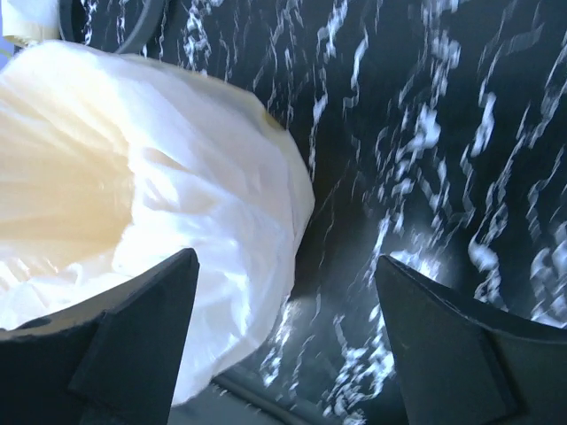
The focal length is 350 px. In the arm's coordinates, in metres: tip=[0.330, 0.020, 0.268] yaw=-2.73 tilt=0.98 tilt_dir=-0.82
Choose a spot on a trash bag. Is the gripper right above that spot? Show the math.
Trash bag: at (138, 158)
Spot straight below the gripper: (390, 238)
Gap right in the picture ≈ -0.095 m
Gap up in the picture ≈ 0.054 m
Picture right, in the arm's axes = (cos(yaw), sin(yaw)) = (cos(-2.73), sin(-2.73)) = (-0.916, -0.400)
Picture up, in the arm's axes = (-sin(yaw), cos(yaw)) = (0.400, -0.916)
Move = gap right × picture right + gap up × picture up = -0.095 × (-0.916, -0.400) + 0.054 × (0.400, -0.916) = (0.109, -0.011) m
New position = tip + move = (0.330, 0.020) + (0.109, -0.011) = (0.439, 0.009) m
Length of the move = √(0.109² + (-0.011)²) = 0.110 m
Lined up (within 0.02 m)? 0.110 ≥ 0.02, so no
